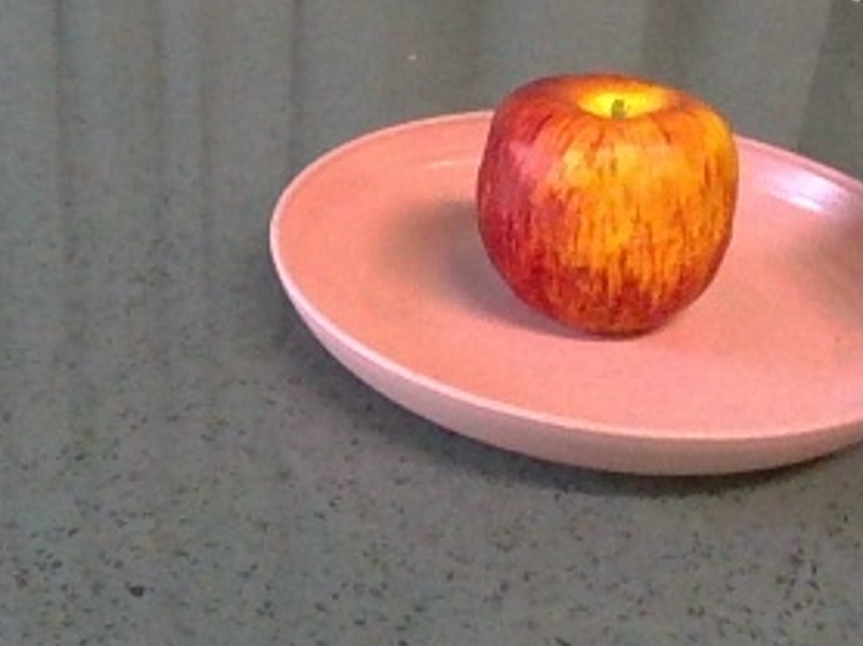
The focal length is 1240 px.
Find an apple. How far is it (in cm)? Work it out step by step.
Location: (606, 187)
Opposite edges: (480, 178), (730, 228)
Size in the image = sqrt((730 - 480)**2 + (228 - 178)**2) = 255 px
True size ~ 6.8 cm
Depth = focal length * true size / size in the image = 1240 * 6.8 / 255 = 33.1 cm
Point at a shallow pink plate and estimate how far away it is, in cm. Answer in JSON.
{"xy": [833, 318], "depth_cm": 35.4}
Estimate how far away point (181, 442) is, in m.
0.314
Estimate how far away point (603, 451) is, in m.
0.280
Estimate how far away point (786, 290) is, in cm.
37.0
